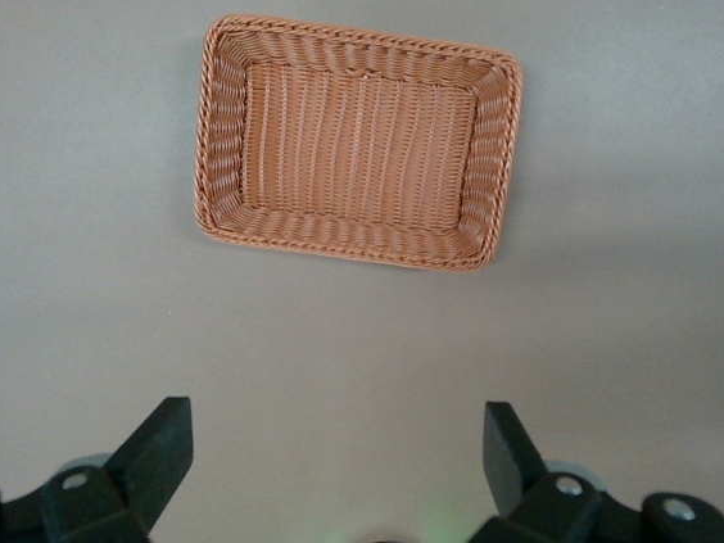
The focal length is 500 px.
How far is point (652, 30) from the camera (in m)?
0.582
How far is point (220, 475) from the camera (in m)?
0.689
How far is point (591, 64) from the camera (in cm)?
58.9
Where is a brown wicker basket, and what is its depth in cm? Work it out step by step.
Location: (353, 144)
Opposite edges: (199, 123), (510, 165)
Size in the image = sqrt((510 - 199)^2 + (165 - 123)^2) = 314 px
Physical size ≈ 34.4 cm
Distance from the camera = focal length * physical size / size in the image = 500 * 34.4 / 314 = 54.8 cm
